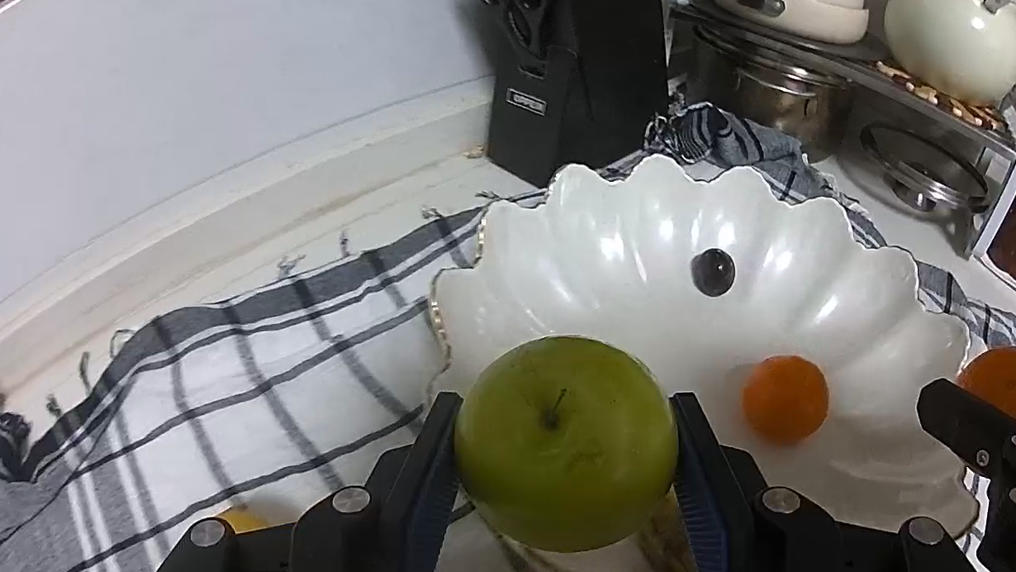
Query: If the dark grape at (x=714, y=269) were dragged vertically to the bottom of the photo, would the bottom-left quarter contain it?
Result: No.
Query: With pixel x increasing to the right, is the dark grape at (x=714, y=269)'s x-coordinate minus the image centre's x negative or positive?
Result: Positive.
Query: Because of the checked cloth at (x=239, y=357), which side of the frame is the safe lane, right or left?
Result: Right.
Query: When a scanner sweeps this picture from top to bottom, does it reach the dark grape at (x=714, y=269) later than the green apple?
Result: No.
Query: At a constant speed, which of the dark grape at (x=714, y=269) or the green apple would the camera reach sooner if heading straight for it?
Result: The green apple.
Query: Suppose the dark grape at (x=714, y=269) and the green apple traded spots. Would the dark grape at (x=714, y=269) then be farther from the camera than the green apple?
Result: No.
